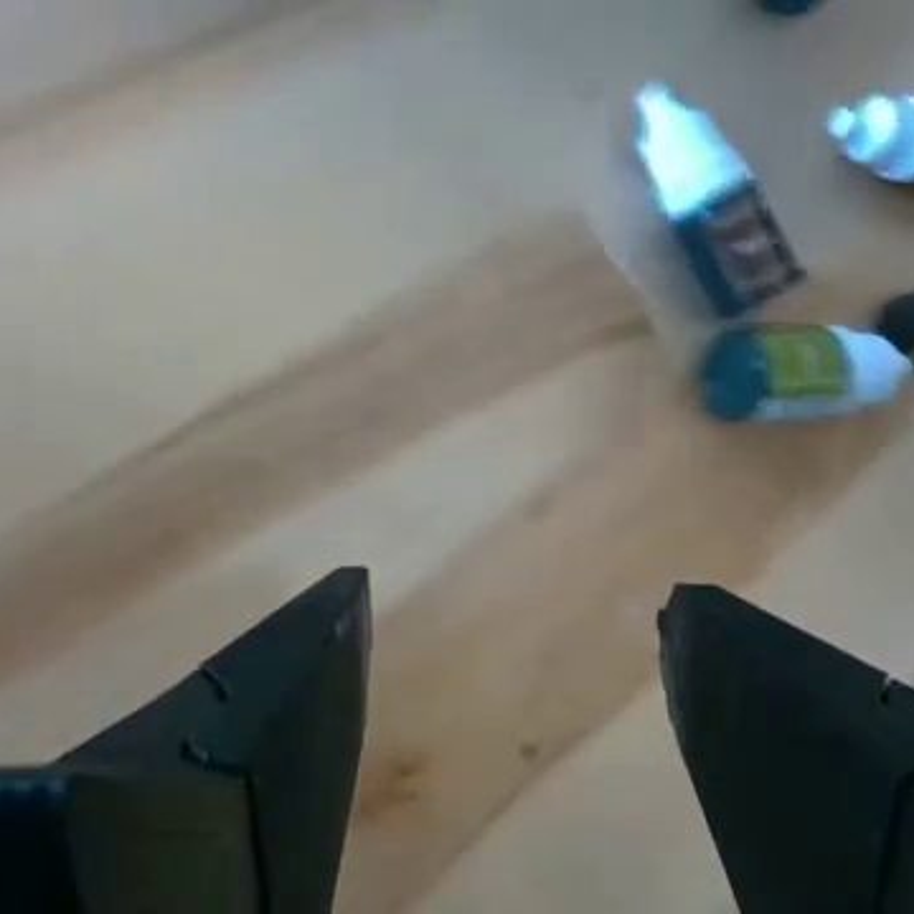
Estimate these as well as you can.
remaining stroke from the fingertips to the group @ 785,280: 73 mm.
fingertip aim correction toward the group @ 785,280: Right: 58 mm / up: 34 mm.
